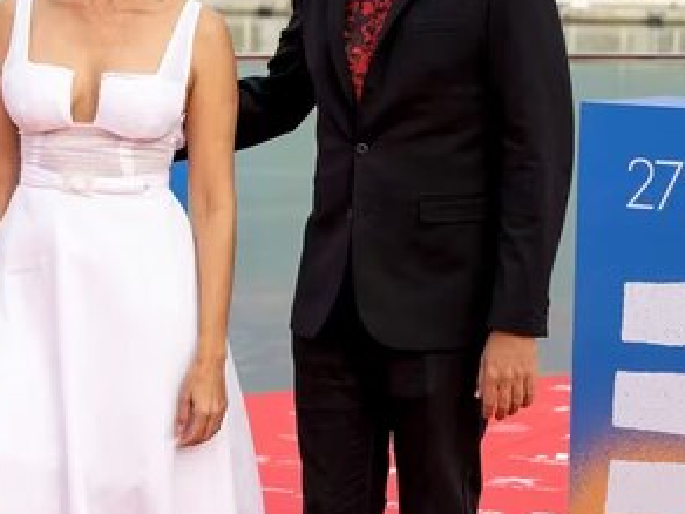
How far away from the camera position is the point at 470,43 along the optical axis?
8.98 ft

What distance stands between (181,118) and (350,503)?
50 centimetres

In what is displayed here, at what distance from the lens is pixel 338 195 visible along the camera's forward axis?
9.22 ft

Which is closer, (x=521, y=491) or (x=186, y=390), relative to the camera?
(x=186, y=390)

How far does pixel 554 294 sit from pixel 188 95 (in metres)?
4.35

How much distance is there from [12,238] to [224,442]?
0.34m

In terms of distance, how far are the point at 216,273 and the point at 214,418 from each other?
17 cm

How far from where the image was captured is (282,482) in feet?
18.0

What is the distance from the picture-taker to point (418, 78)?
8.99 ft

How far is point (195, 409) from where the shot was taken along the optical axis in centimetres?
279

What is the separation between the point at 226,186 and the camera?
284cm

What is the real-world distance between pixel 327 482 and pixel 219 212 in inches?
13.8

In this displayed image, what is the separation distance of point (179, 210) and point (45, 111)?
7.9 inches

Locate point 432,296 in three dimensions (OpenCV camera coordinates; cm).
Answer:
(10, 5, 278)

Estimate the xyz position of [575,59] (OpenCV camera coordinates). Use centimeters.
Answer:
(68, -57, 705)

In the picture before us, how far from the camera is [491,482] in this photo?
547cm

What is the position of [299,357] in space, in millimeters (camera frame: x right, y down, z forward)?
(-52, 121, 2893)

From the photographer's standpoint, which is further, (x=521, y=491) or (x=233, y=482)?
(x=521, y=491)

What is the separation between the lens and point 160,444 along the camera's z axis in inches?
109

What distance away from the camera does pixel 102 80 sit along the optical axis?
2.77m
